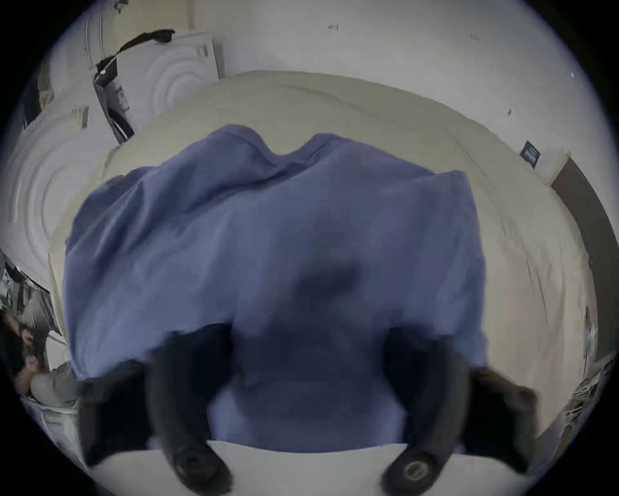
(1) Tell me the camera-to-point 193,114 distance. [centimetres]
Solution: 30.3
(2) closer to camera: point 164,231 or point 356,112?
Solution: point 164,231
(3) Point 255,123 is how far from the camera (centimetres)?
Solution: 23.2
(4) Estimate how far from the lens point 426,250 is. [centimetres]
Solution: 15.9
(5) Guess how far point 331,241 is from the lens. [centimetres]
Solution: 15.5
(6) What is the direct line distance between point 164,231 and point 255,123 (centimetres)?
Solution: 20.2
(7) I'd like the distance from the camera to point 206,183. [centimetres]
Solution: 16.4
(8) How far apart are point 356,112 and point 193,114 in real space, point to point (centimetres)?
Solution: 37.6
